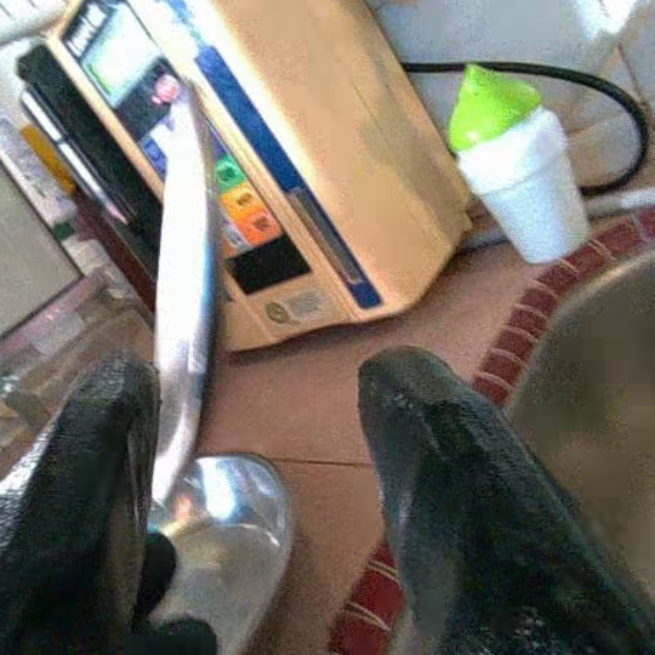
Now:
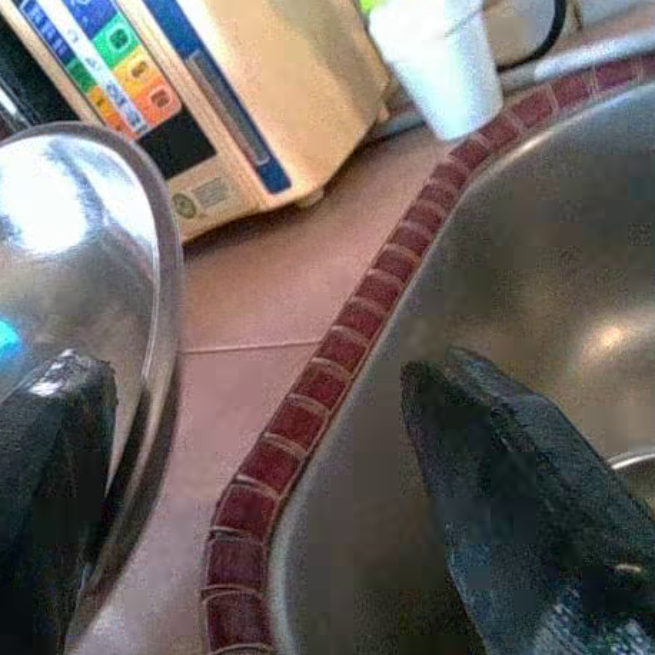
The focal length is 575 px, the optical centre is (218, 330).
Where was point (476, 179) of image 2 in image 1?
[565, 303]
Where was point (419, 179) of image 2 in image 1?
[507, 300]
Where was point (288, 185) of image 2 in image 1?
[379, 301]
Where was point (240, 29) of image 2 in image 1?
[338, 169]
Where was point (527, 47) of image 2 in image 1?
[612, 173]
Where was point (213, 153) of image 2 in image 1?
[308, 271]
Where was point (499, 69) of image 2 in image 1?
[585, 193]
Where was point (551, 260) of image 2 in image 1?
[645, 382]
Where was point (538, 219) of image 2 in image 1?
[630, 343]
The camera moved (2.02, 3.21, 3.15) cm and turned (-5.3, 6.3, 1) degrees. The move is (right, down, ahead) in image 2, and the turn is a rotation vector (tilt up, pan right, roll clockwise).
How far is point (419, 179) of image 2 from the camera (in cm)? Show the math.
Match in image 1: (507, 300)
Lens distortion: small
With the camera's turn undone = (507, 300) rotated by (5.3, -6.3, -1) degrees = (433, 245)
Parallax in y = 245 - 179 = 66 px
Pixels from centre = 245 - 330 = -85 px
Depth = (focal length · move down - pixels from centre · move ahead) / parallax = (575 · 3.21 - (-85) · 3.15) / 66 = (1845.75 - (-267.75)) / 66 = 2113.5 / 66 = 32.0 cm
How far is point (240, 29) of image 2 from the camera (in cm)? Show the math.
Match in image 1: (338, 169)
Lens distortion: small
With the camera's turn undone = (338, 169) rotated by (5.3, -6.3, -1) degrees = (273, 112)
Parallax in y = 112 - 29 = 83 px
Pixels from centre = 112 - 330 = -218 px
Depth = (focal length · move down - pixels from centre · move ahead) / parallax = (575 · 3.21 - (-218) · 3.15) / 83 = (1845.75 - (-686.7)) / 83 = 2532.45 / 83 = 30.5 cm
